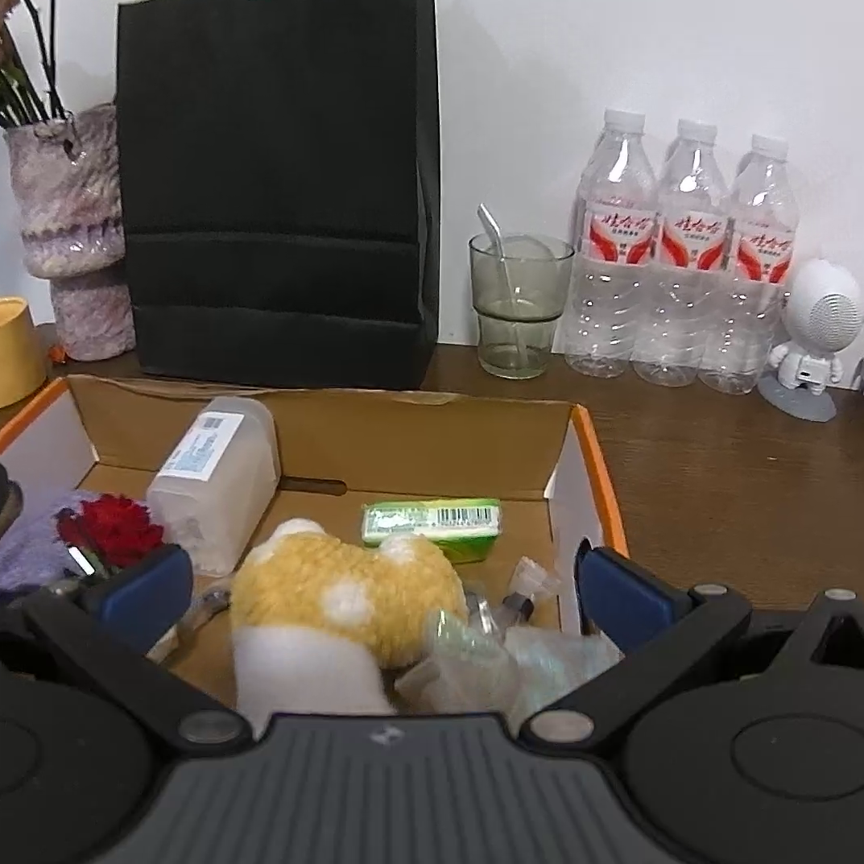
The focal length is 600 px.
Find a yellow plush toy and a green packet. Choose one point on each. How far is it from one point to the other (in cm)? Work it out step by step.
Yellow plush toy: pixel (344, 590), depth ≈ 21.6 cm
Green packet: pixel (432, 526), depth ≈ 27.0 cm
Difference in the image plane ≈ 3.9 cm
Depth difference = 27.0 - 21.6 = 5.4 cm
Total distance = √(difference in the image plane² + depth difference²) = √(3.9² + 5.4²) = 6.7 cm
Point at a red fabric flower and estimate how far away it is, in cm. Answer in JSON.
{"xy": [110, 526], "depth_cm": 25.7}
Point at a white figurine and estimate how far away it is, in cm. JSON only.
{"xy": [811, 341], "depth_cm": 41.6}
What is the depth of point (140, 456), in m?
0.378
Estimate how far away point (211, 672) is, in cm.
25.3
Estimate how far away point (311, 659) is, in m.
0.195
